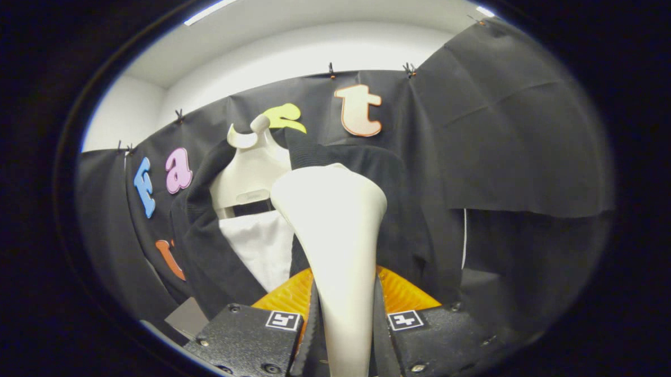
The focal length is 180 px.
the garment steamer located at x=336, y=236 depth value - 11.3 centimetres
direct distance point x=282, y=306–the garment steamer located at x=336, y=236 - 6.3 centimetres
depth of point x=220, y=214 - 19.4 centimetres
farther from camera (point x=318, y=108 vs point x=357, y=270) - point x=318, y=108
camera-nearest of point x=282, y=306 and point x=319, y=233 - point x=282, y=306
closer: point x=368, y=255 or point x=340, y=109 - point x=368, y=255
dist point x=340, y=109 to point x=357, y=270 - 70.2 centimetres
